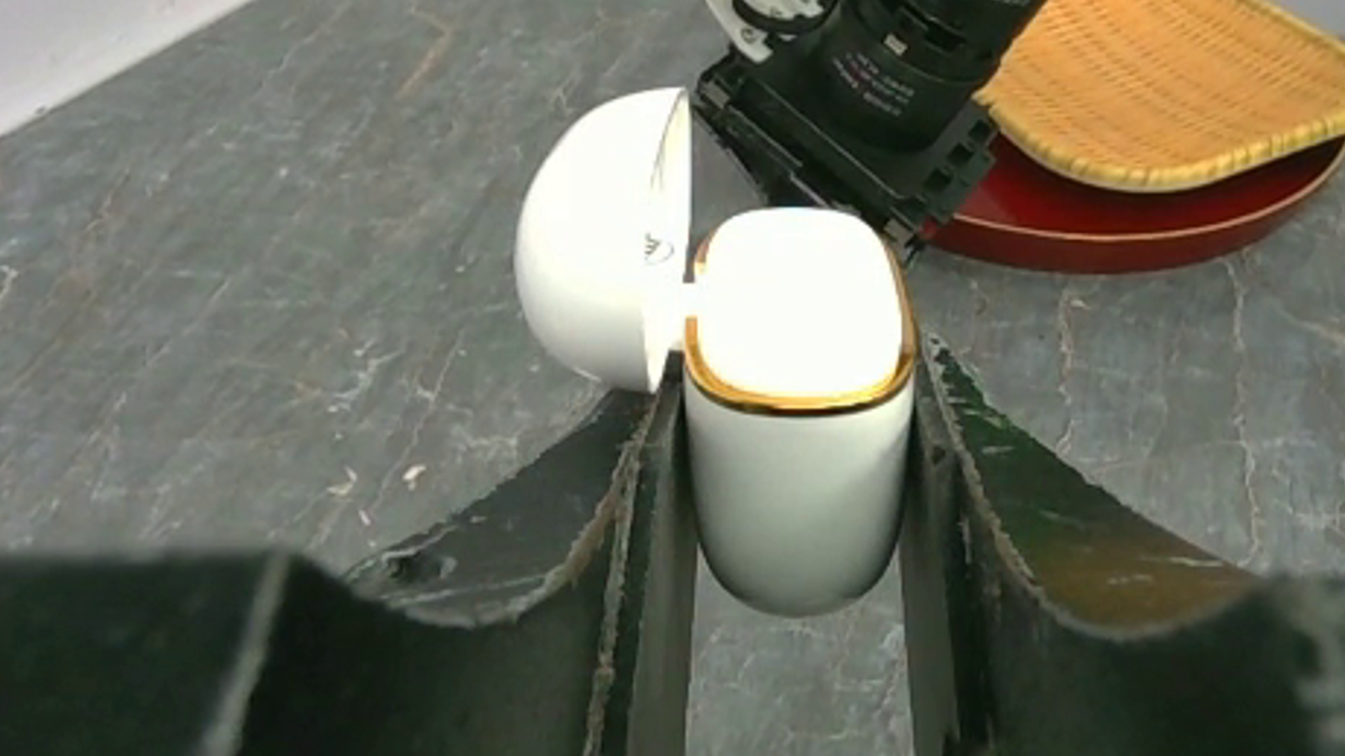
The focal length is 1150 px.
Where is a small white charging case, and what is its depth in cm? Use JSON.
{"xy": [792, 328], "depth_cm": 11.1}
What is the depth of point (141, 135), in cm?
60.0
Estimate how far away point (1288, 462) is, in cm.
42.3
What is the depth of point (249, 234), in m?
0.532
